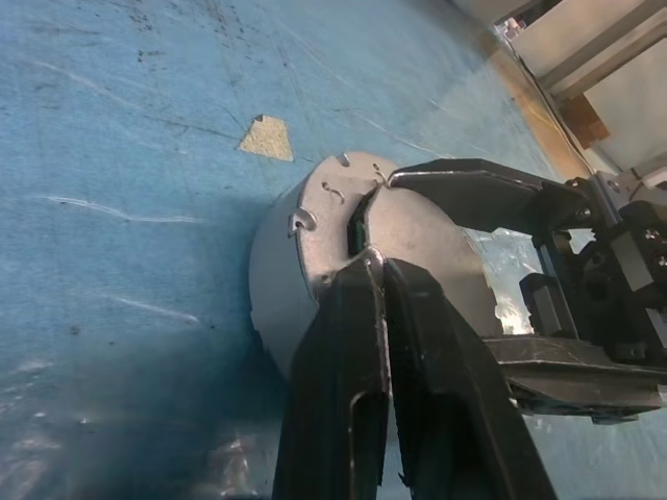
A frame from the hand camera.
how far away is the motor housing seen at (277,260) from the small tan scrap seen at (267,136)
[inches] Going straight from the small tan scrap seen at (267,136) to the motor housing seen at (277,260) covers 3.1 inches.
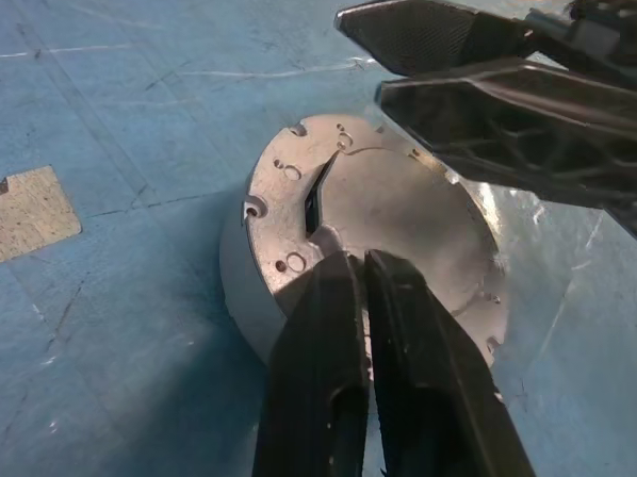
how far away is the lid seen at (409,215) from the surface at (354,325)
[inches] Going straight from the surface at (354,325) to the lid seen at (409,215) covers 2.6 inches.
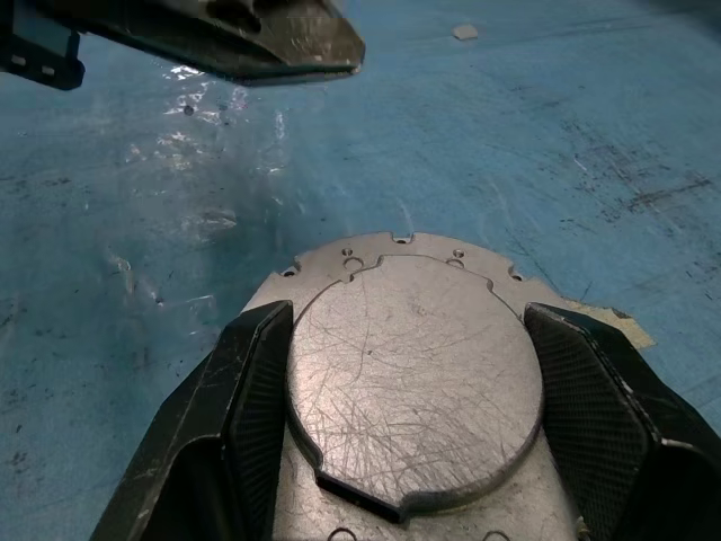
how far away is the lid seen at (415,372) from the surface at (56,321)
[inches] Going straight from the surface at (56,321) to the lid seen at (415,372) covers 4.9 inches.
